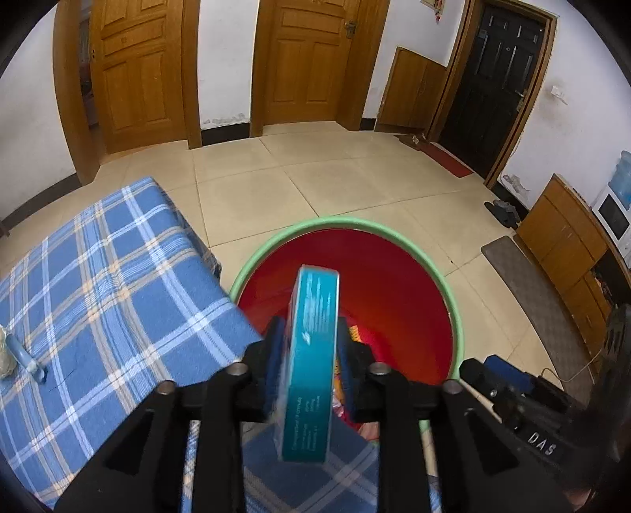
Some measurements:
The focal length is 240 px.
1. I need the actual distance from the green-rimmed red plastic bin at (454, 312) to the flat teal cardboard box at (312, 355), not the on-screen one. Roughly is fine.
0.20 m
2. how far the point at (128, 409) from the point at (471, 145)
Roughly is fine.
2.77 m
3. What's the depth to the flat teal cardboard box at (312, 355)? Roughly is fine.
0.09 m
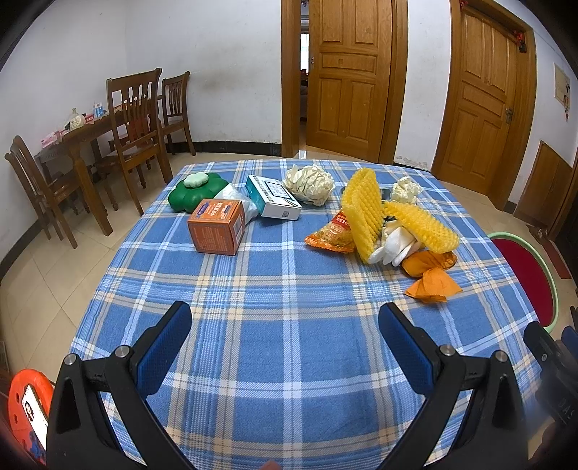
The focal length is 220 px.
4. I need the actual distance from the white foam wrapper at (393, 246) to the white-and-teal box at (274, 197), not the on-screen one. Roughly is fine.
0.15 m
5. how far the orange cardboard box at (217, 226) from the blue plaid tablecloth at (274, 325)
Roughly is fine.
0.11 m
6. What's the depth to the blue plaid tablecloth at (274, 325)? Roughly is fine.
0.17 m
